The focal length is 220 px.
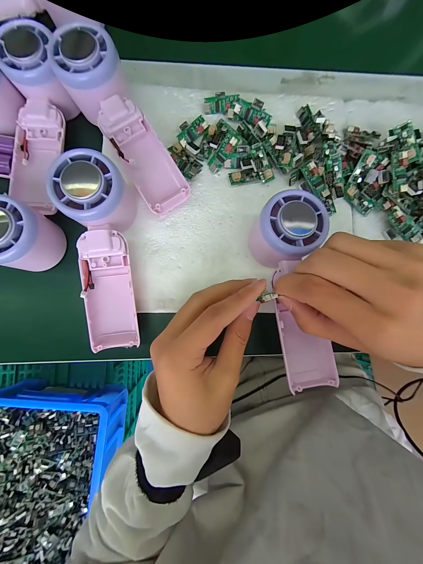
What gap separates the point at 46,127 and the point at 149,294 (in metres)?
0.195

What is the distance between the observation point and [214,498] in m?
0.259

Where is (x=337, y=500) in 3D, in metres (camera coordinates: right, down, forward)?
(0.108, 0.187, 0.190)

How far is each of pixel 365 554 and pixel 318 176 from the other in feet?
1.017

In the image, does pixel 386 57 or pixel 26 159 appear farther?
pixel 386 57

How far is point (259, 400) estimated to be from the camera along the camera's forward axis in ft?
1.126

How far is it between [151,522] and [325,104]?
0.457 m

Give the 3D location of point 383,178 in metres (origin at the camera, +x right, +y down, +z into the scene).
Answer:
(0.178, -0.107, 0.230)

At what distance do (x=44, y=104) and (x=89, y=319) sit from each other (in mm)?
213

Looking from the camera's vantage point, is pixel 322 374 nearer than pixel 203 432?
No

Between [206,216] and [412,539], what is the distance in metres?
0.291

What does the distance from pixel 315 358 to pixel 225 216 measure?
0.161m

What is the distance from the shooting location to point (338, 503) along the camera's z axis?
18.8cm

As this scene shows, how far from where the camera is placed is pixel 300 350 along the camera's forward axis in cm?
20.0

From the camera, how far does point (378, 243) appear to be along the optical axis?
0.141 meters

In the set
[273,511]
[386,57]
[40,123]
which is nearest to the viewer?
[273,511]

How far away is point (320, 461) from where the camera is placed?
0.727 ft

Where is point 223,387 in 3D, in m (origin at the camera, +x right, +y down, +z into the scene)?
(0.009, 0.080, 0.168)

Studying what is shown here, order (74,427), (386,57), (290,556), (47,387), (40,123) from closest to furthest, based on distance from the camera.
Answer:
(290,556) < (40,123) < (74,427) < (47,387) < (386,57)

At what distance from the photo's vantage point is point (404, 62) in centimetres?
63.4

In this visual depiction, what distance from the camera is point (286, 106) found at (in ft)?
0.821

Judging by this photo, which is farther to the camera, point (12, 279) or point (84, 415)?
point (84, 415)

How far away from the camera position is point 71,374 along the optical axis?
0.535 meters
